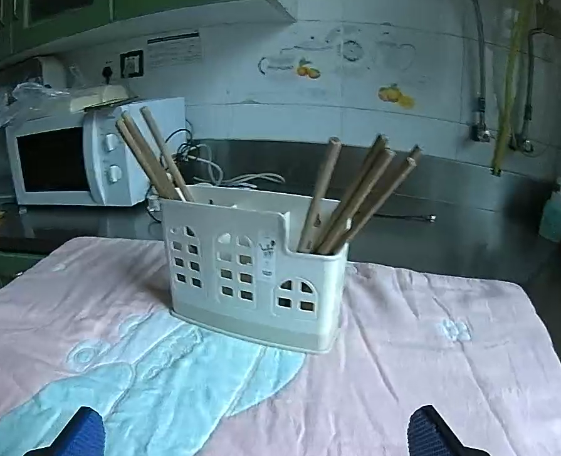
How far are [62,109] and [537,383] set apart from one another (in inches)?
42.40

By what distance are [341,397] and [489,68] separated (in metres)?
0.972

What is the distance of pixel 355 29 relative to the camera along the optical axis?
3.092 ft

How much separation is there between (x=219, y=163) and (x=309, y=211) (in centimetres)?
82.1

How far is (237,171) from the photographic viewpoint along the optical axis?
1.129 metres

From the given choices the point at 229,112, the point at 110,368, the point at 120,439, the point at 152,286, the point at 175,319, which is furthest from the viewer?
the point at 229,112

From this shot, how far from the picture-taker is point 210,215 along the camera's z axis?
0.361m

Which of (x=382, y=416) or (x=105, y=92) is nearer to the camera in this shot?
(x=382, y=416)

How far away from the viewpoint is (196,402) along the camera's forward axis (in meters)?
0.302

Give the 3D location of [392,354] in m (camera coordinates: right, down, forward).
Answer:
(0.118, 0.126, 0.373)

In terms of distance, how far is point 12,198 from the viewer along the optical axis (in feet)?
3.328

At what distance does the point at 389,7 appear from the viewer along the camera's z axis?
35.40 inches

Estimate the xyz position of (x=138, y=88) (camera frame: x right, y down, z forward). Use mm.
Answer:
(-433, -461, 1116)

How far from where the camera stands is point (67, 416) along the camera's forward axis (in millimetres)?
272

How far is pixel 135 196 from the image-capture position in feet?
2.791

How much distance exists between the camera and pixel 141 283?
501mm

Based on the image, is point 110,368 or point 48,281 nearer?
point 110,368

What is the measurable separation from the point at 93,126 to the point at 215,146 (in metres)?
0.409

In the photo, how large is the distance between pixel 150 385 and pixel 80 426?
0.260 metres

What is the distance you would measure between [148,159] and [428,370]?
1.165ft

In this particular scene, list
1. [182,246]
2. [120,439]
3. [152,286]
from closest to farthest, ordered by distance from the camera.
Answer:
[120,439] < [182,246] < [152,286]

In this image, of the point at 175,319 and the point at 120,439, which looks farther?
the point at 175,319

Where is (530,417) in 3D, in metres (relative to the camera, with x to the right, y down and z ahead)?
(0.243, 0.163, 0.276)
